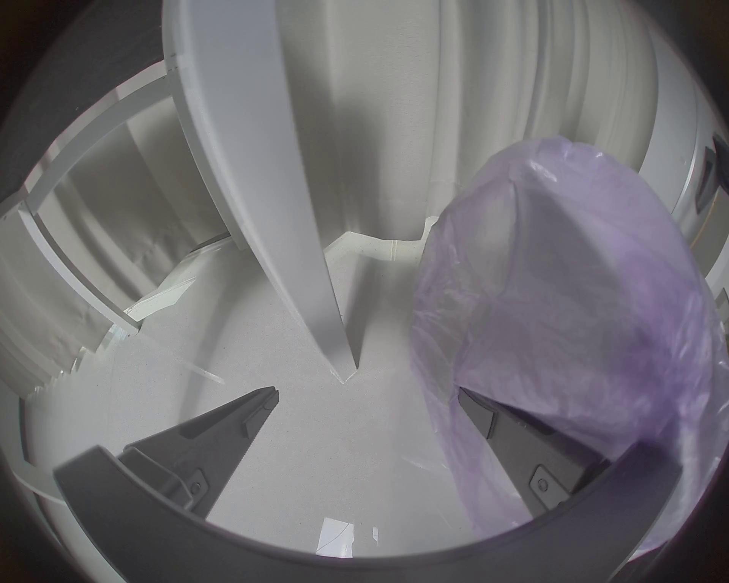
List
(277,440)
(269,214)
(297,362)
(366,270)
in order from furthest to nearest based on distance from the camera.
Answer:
1. (366,270)
2. (297,362)
3. (277,440)
4. (269,214)

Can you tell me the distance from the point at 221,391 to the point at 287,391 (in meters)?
0.108

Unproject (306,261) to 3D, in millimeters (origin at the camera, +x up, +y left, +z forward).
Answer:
(12, 22, 74)

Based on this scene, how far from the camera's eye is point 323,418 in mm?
206

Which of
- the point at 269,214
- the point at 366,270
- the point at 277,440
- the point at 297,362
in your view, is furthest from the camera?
the point at 366,270

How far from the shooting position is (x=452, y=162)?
0.300m

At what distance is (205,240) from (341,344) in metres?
0.472

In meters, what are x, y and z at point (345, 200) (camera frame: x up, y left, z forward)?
(0.161, 0.032, 0.330)

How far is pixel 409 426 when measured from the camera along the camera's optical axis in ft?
0.639

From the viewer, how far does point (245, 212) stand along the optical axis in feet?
0.154

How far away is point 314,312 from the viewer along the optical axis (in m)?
0.098

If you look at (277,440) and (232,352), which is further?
(232,352)

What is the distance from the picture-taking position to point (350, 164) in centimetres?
27.5

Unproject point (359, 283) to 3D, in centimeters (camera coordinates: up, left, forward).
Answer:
(1.3, 0.7, 33.5)

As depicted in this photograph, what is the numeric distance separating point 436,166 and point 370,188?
0.150m

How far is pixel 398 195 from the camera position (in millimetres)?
294

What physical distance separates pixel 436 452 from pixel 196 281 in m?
0.542

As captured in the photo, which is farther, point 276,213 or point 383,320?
point 383,320

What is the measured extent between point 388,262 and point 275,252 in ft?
1.040

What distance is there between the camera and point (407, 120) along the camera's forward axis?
203mm

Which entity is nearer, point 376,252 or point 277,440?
point 277,440

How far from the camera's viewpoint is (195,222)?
34.9 centimetres

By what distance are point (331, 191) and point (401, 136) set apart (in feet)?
0.491
